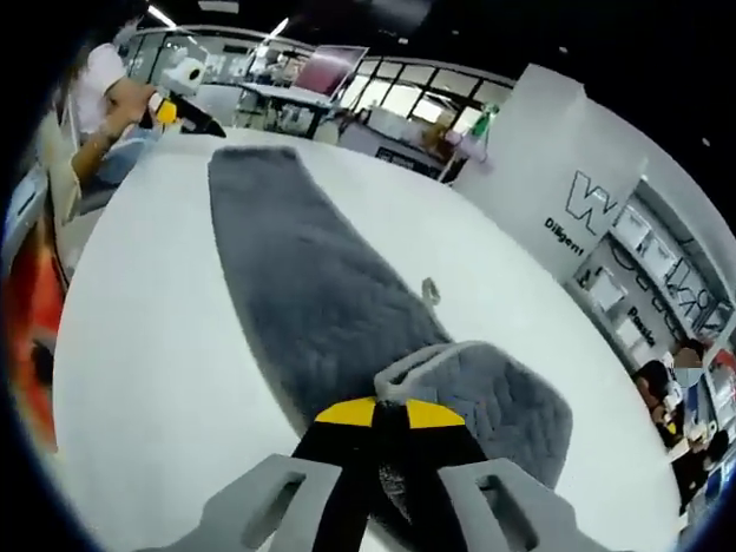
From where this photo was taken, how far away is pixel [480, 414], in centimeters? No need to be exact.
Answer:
14 cm
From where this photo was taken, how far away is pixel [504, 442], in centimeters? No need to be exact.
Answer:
12 cm
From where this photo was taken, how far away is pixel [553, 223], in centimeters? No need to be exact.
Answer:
200 cm
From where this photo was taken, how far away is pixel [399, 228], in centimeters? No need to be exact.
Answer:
41 cm
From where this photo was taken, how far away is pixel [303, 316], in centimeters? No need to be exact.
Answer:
18 cm
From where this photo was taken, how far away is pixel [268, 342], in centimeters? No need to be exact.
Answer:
15 cm
